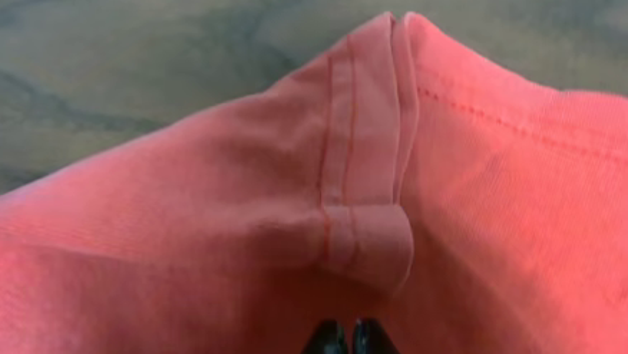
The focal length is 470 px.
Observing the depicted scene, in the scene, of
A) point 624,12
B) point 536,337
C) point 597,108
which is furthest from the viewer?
point 624,12

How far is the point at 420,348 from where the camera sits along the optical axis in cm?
9.8

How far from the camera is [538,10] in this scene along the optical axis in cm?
15.0

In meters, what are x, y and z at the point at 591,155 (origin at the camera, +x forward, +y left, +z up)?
(0.111, -0.070, 0.005)

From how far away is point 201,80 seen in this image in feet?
0.452

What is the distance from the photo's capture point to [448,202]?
0.357 ft

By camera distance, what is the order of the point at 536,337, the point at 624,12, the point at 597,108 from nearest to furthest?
the point at 536,337, the point at 597,108, the point at 624,12

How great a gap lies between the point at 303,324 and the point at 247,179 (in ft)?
0.112

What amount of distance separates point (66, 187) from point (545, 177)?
0.110 m

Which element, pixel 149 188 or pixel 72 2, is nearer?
pixel 149 188

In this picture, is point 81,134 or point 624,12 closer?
point 81,134

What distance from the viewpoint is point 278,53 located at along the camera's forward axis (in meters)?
0.142

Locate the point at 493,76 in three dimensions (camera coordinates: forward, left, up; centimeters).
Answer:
(12.2, -4.9, 2.7)

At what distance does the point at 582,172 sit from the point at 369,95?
56mm

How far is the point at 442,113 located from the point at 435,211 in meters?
0.028

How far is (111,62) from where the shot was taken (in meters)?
0.141

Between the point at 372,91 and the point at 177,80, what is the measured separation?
58 mm

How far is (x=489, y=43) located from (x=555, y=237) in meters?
0.069

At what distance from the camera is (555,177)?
11.0cm

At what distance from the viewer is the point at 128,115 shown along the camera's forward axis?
0.435ft

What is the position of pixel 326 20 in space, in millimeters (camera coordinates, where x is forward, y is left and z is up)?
(148, -4, 50)

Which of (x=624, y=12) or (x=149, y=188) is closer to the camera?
(x=149, y=188)

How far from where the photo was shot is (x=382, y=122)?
0.372ft
